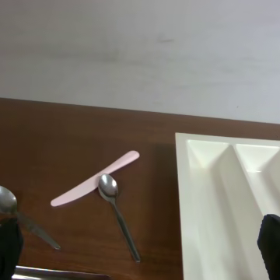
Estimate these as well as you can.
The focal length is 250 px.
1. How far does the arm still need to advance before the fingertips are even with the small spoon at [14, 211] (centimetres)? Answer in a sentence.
The axial distance from the jaws to the small spoon at [14, 211] is 17.9 cm.
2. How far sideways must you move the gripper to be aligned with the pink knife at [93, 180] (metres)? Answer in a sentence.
To be in line with the pink knife at [93, 180], the fingertips should slide 0.074 m to the left.
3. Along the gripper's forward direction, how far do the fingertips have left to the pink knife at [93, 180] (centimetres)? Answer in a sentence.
The forward offset of the pink knife at [93, 180] from the gripper's fingertips along the approach axis is 24.5 cm.
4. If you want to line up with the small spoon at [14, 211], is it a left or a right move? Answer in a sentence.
For alignment with the small spoon at [14, 211], the direction of travel is left.
